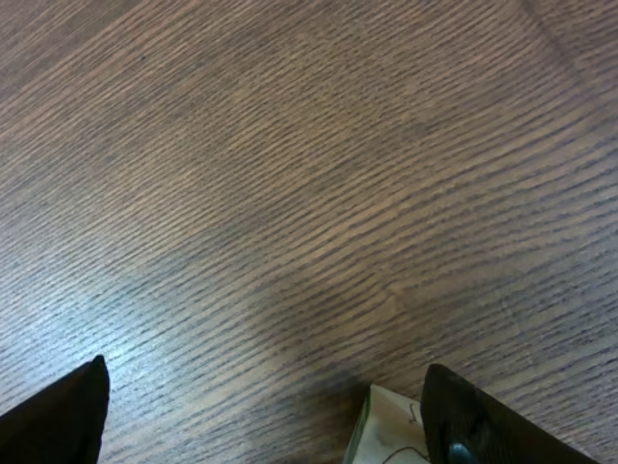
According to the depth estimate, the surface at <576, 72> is 13 cm from the camera.
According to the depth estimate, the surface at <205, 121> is 14 cm from the camera.
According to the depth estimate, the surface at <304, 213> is 14 cm from the camera.
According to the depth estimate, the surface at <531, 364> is 12 cm from the camera.
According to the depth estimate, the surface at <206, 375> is 14 cm from the camera.
